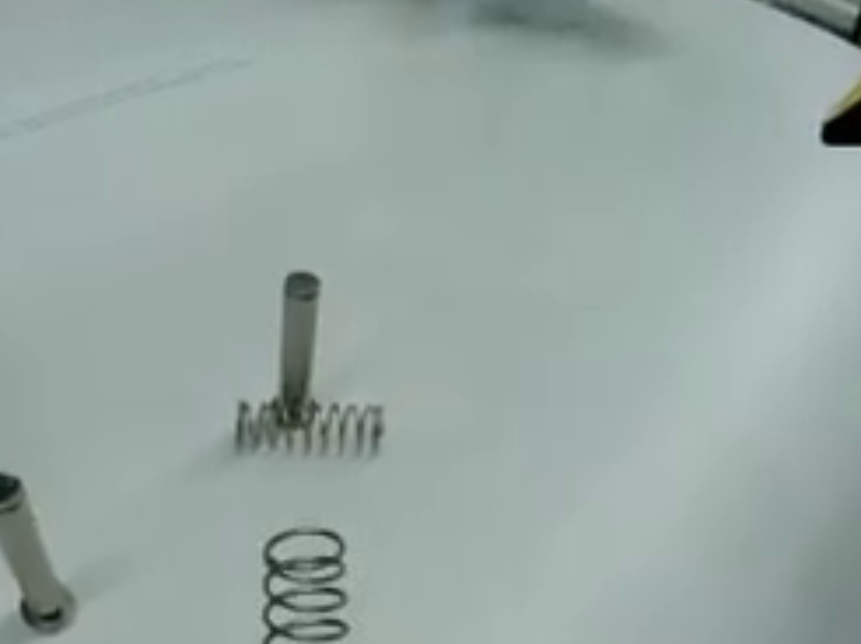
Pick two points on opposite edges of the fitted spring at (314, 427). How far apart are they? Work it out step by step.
Physical size ≈ 5.3 cm
Opposite edges: (236, 425), (383, 430)
Apparent size = √((383 - 236)² + (430 - 425)²) = 147 px
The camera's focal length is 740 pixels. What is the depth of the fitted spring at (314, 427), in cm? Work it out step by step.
Depth = focal length × physical size / apparent size = 740 × 5.3 / 147 = 26.7 cm
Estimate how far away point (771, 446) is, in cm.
27.8
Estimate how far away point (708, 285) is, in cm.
36.9
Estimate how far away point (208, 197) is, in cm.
39.0
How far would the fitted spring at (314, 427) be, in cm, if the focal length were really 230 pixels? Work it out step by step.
Depth = focal length × physical size / apparent size = 230 × 5.3 / 147 = 8.3 cm
